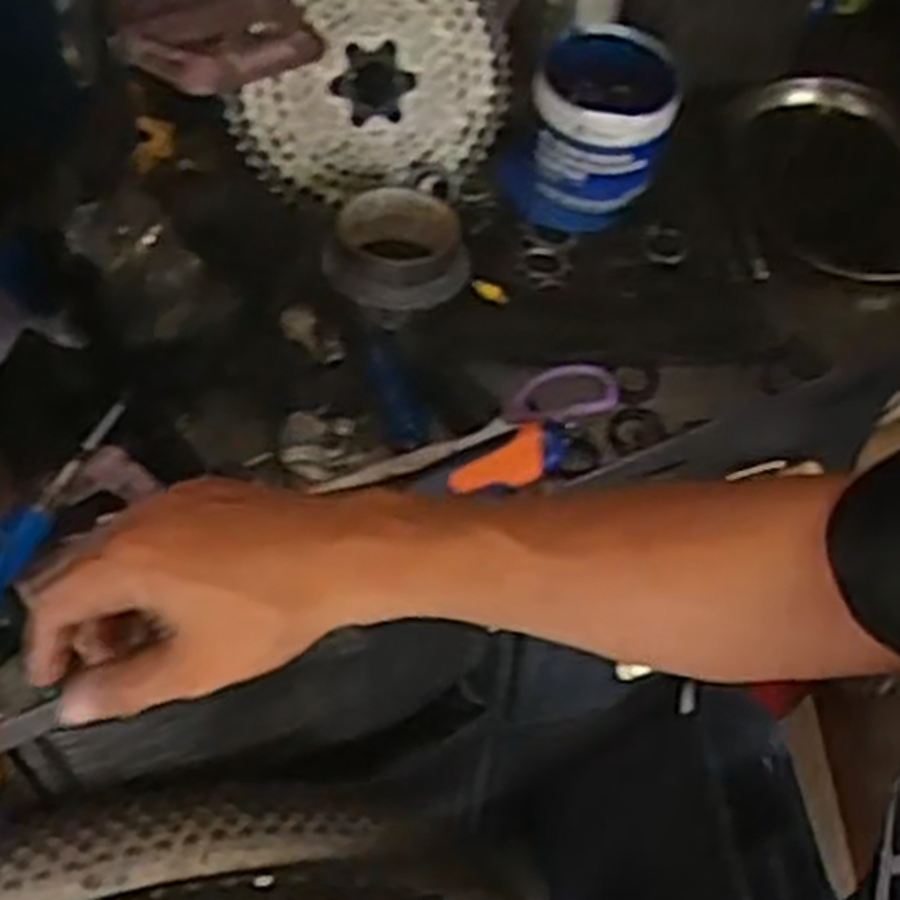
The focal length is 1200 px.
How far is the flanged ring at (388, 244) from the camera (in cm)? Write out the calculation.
Opposite edges: (323, 257), (469, 257)
Physical span ≈ 10.3 cm
Span in the image = 469 - 323 = 146 px
Depth = focal length * physical span / span in the image = 1200 * 10.3 / 146 = 84.7 cm
